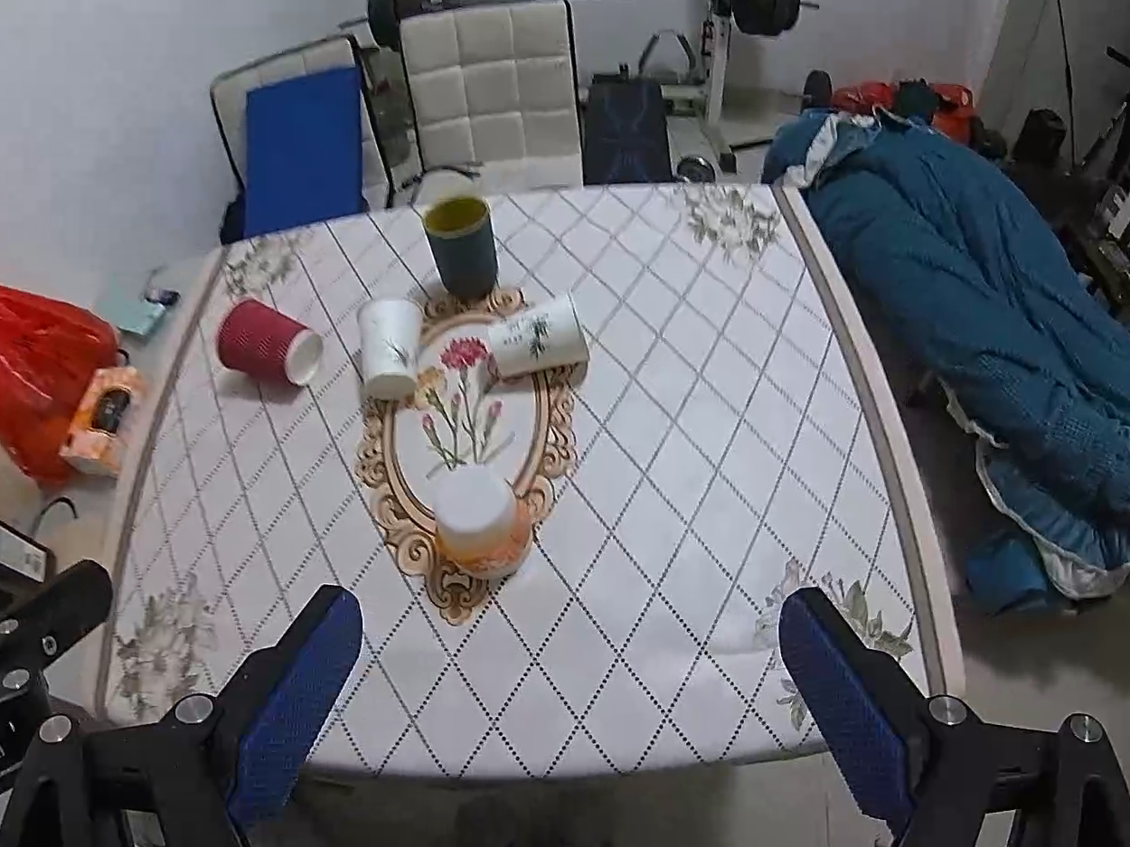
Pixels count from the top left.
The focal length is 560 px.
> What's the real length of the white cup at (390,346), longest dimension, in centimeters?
10.5 centimeters
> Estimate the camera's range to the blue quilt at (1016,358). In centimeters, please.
90.5 centimeters
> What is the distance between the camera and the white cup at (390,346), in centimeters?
52.3 centimeters
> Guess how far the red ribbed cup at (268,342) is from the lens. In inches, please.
20.9 inches
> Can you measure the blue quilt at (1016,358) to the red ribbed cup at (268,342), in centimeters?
134.1 centimeters
